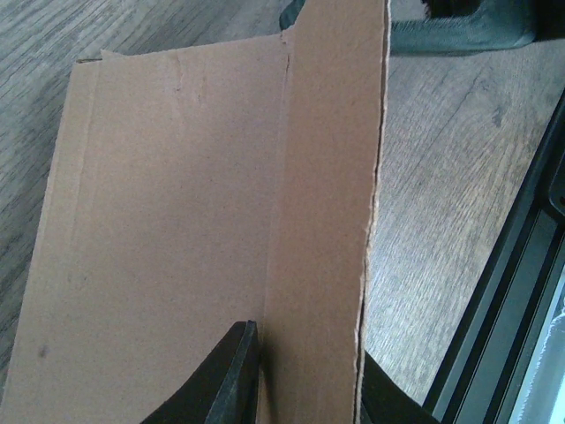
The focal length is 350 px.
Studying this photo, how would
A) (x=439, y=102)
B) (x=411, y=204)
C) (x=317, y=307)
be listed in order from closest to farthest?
(x=317, y=307) → (x=411, y=204) → (x=439, y=102)

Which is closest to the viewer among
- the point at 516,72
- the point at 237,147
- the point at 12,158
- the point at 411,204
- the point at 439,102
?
the point at 237,147

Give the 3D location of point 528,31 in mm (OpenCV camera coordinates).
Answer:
(75, -57, 105)

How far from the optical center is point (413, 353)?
0.22 metres

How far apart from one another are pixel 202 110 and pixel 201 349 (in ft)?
0.24

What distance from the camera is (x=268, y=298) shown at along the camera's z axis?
0.296 feet

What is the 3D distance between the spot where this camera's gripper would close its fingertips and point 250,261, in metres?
0.02

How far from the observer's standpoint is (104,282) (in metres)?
0.12

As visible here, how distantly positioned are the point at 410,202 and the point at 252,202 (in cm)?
16.5

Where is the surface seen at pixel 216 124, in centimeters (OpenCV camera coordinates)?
(-2.2, -2.8, 10.8)

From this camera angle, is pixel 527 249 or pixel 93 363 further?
pixel 527 249

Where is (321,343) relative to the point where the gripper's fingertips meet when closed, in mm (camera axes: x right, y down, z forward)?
(6, -11, -32)

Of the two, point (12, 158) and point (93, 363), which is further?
point (12, 158)

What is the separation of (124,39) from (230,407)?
204 mm

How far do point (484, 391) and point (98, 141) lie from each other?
0.885 feet

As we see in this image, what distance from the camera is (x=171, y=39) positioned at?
0.20m

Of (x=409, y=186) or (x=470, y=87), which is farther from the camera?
(x=470, y=87)

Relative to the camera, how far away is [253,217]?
9.9 centimetres

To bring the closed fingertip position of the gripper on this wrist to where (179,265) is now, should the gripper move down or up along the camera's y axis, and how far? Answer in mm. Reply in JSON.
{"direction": "up", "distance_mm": 19}

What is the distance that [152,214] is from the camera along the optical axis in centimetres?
11.2

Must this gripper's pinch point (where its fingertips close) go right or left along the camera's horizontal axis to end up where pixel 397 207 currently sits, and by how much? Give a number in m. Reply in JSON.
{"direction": "right", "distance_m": 0.074}

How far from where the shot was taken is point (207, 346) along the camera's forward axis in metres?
0.10

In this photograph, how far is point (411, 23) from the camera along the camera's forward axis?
0.11 metres

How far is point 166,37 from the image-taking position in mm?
200

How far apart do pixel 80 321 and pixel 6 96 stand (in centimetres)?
13.0

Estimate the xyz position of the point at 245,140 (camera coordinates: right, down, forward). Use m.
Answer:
(-0.012, -0.022, 0.103)

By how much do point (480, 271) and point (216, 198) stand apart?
0.714 ft
